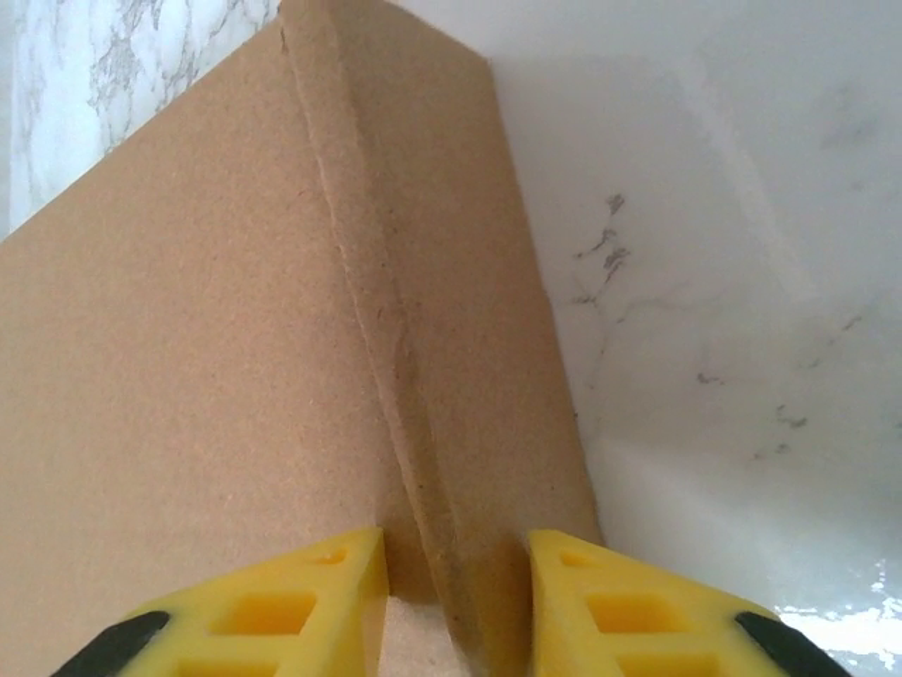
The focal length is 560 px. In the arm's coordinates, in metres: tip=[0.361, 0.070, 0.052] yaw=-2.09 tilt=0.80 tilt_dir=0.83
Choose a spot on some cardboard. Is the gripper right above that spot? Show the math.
Cardboard: at (276, 339)
Spot straight below the gripper: (454, 557)
Error right in the image ≈ -0.034 m
Error up in the image ≈ 0.033 m
Image right, in the arm's axes = (cos(yaw), sin(yaw)) = (cos(-2.09), sin(-2.09)) = (-0.496, -0.868)
Image up, in the arm's axes = (-sin(yaw), cos(yaw)) = (0.868, -0.496)
Move = error right × image right + error up × image up = -0.034 × (-0.496, -0.868) + 0.033 × (0.868, -0.496) = (0.046, 0.013) m
New position = tip + move = (0.361, 0.070) + (0.046, 0.013) = (0.407, 0.083) m
Distance to move = √(0.046² + 0.013²) = 0.048 m
Lined up (within 0.02 m)? 0.048 ≥ 0.02, so no
